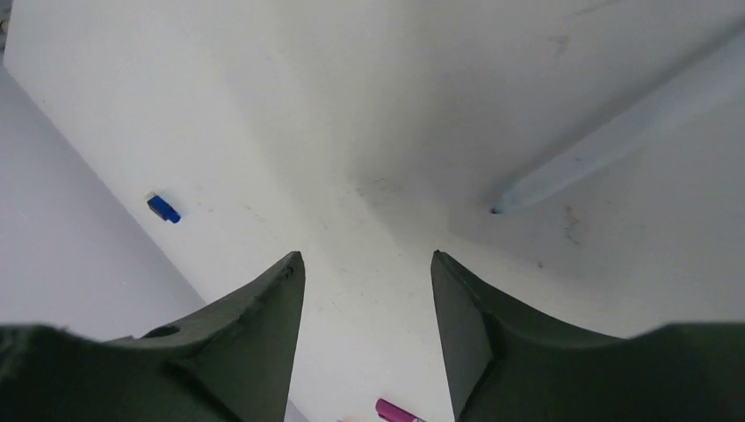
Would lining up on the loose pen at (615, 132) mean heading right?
yep
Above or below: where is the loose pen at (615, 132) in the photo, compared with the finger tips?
above
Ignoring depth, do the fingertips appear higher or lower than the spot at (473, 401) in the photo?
higher
